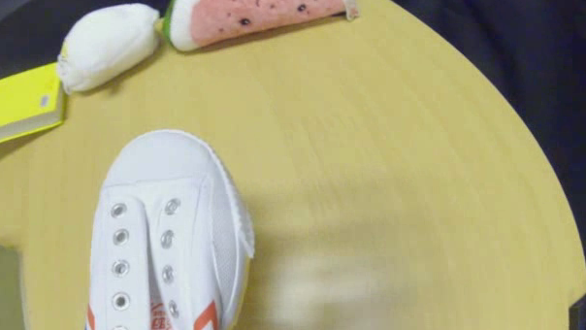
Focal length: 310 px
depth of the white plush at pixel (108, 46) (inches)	14.6
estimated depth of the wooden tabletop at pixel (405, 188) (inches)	11.7
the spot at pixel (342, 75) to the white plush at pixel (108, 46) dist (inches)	12.9
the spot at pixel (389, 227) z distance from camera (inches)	10.9
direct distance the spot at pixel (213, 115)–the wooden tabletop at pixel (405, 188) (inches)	9.4
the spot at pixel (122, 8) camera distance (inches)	15.6
